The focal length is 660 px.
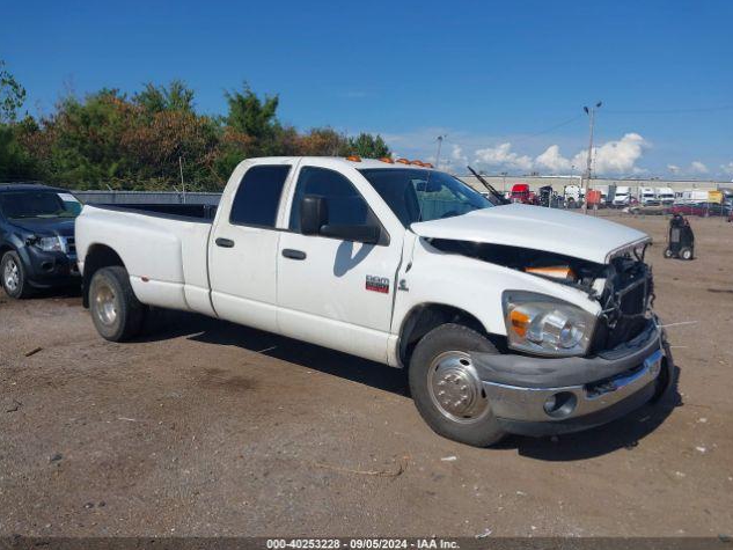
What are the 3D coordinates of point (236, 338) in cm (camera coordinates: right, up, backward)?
(-142, -70, -721)

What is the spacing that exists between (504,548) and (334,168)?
3.15 meters

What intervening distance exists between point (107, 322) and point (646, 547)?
18.4ft

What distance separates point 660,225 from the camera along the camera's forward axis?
35890mm

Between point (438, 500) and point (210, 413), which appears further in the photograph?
point (210, 413)

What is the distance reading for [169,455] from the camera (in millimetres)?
4252

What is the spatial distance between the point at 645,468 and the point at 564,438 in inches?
24.4

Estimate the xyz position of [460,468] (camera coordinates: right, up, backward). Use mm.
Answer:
(589, -1213, -4126)

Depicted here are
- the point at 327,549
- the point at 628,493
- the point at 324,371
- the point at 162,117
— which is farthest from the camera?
the point at 162,117

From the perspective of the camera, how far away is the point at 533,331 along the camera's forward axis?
13.1 ft

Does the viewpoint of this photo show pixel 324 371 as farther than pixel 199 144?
No

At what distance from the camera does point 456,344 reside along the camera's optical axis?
431cm

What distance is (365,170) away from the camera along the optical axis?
5230 millimetres

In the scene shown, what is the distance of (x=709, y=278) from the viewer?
12736mm

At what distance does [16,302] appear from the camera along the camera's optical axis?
9216 mm

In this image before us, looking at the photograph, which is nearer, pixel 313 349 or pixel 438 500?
pixel 438 500

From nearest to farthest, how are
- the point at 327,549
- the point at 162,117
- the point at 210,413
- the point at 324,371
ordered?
the point at 327,549
the point at 210,413
the point at 324,371
the point at 162,117

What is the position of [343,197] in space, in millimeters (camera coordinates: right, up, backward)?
(-183, 613, -5191)

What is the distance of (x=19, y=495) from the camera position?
3720 millimetres

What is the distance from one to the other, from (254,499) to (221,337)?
3731mm

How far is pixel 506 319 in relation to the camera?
13.3 ft

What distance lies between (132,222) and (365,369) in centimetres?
277

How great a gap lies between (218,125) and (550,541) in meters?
34.4
